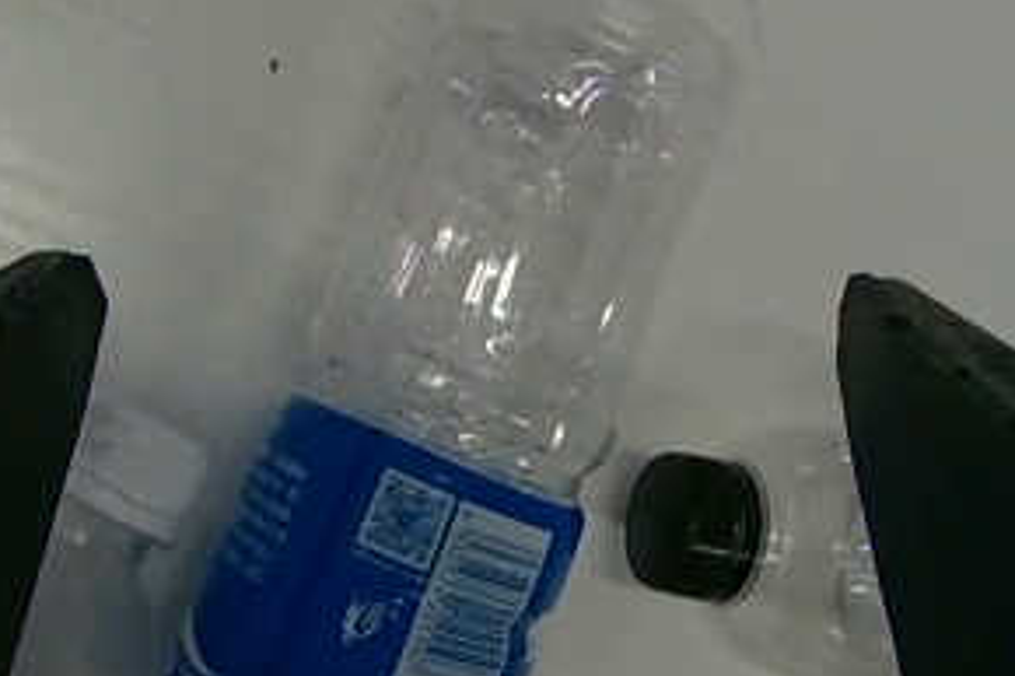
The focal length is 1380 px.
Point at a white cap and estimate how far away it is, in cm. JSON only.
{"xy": [138, 471], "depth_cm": 23.0}
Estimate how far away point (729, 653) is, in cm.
32.6
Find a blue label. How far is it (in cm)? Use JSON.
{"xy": [348, 674], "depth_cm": 22.8}
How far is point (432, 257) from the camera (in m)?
0.295
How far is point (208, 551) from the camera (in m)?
0.273
